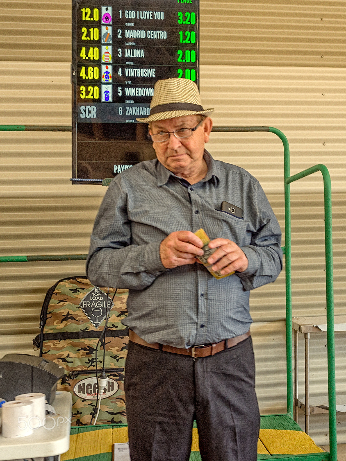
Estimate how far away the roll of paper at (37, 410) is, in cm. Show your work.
Edge pixels: (33, 392), (33, 428)
True size ≈ 10.3 cm
Apparent size = 428 − 392 = 36 px
Focal length ≈ 440 px
Distance = focal length × true size ÷ apparent size = 440 × 10.3 ÷ 36 = 125.9 cm
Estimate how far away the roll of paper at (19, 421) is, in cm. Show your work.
Edge pixels: (17, 400), (17, 437)
True size ≈ 10.2 cm
Apparent size = 437 − 400 = 37 px
Distance = focal length × true size ÷ apparent size = 440 × 10.2 ÷ 37 = 121.3 cm
